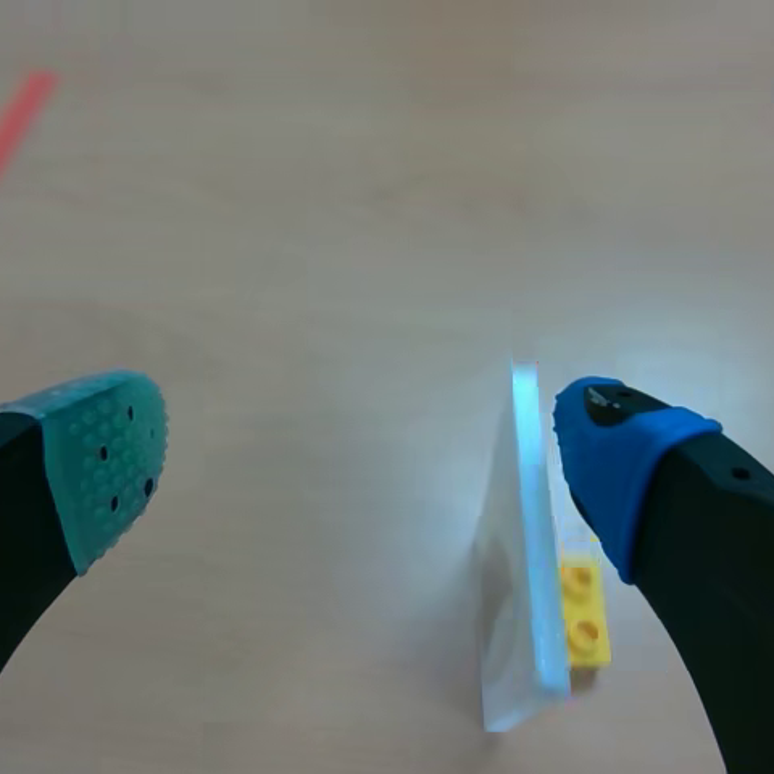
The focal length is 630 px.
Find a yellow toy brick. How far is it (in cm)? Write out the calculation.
Position in the image: (579, 573)
Opposite edges: (577, 558), (591, 667)
Span in pixels = sqrt((591 - 577)^2 + (667 - 558)^2) = 110 px
Actual span ≈ 3.3 cm
Depth = focal length * actual span / span in pixels = 630 * 3.3 / 110 = 18.9 cm
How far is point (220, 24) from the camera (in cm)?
40.2
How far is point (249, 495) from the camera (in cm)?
24.4
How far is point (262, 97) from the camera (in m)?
0.36
